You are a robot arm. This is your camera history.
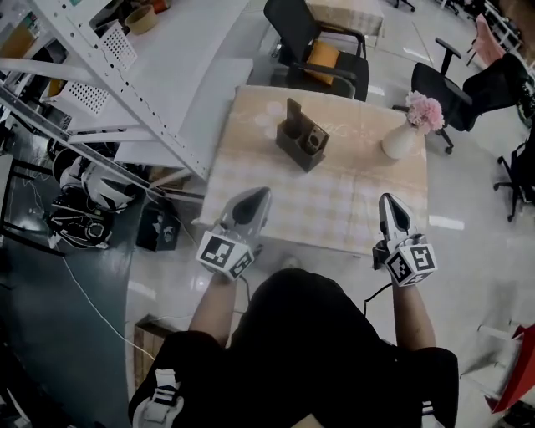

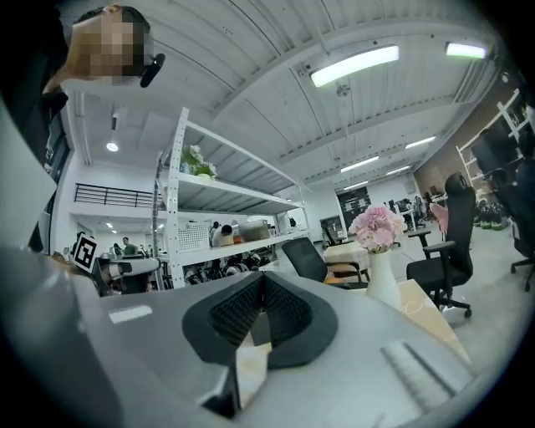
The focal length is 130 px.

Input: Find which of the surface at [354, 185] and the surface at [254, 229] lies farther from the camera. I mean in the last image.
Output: The surface at [354, 185]
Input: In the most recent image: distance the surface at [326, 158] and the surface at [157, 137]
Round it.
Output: 16 feet
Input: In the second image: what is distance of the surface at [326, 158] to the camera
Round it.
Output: 11 feet
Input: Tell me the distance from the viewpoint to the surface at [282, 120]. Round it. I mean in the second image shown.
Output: 6 feet
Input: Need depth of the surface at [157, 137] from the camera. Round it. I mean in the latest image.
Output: 8 feet
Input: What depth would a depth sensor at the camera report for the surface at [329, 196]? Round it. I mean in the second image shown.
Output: 16 feet
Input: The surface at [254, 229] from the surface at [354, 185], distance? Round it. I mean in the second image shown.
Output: 15 feet
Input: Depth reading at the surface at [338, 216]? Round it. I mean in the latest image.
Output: 16 feet
